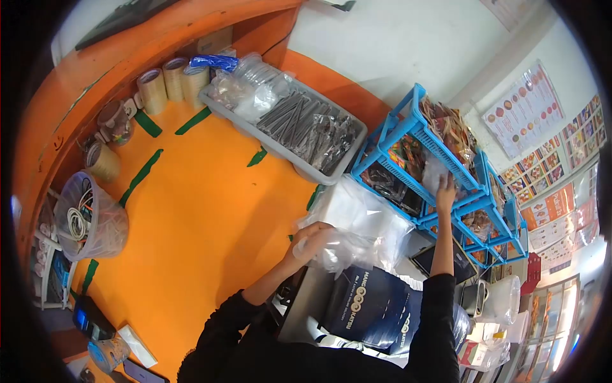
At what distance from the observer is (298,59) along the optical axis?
598 mm

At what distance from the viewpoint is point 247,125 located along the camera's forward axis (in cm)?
48.1

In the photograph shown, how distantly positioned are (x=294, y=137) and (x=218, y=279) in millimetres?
407

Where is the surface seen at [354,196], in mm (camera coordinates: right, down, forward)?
(113, 12, 530)

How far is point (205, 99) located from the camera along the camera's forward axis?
1.586 feet

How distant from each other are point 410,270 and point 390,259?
130 mm

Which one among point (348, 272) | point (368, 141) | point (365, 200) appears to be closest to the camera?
point (348, 272)

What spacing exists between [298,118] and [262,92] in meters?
0.154

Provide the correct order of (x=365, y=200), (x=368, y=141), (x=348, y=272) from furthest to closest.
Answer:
1. (x=368, y=141)
2. (x=365, y=200)
3. (x=348, y=272)

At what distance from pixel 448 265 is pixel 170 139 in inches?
32.07

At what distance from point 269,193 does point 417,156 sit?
0.457 metres

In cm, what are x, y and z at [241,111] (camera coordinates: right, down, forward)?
(-20.9, -23.6, 50.9)

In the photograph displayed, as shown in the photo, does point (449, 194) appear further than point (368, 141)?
No

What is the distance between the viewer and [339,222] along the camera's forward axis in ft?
1.694

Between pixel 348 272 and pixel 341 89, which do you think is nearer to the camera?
pixel 348 272

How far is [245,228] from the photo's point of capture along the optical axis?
0.450 m

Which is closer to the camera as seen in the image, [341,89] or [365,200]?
[365,200]

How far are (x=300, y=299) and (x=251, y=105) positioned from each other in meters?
0.551

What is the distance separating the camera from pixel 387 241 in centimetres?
52.8

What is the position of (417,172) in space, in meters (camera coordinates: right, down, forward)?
(0.307, -0.056, 0.515)

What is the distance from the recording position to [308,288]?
0.445 metres

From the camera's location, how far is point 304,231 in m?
0.354

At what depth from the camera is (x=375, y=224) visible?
53.6 centimetres
